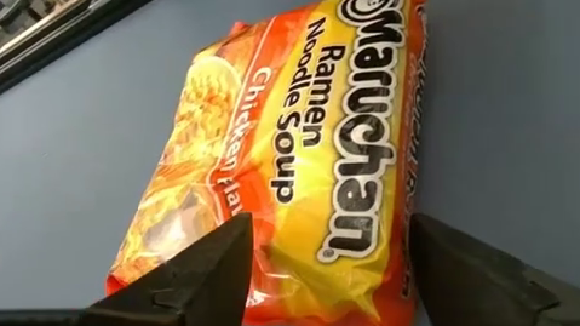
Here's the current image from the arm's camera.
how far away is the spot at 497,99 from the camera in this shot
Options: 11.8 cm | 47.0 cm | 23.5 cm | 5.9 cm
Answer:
11.8 cm
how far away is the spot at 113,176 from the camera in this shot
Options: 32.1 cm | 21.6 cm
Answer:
21.6 cm
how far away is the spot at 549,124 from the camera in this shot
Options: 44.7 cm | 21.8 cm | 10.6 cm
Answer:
10.6 cm
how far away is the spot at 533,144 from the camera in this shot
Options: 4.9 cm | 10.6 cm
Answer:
10.6 cm
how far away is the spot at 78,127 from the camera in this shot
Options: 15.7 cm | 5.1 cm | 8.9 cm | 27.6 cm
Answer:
27.6 cm
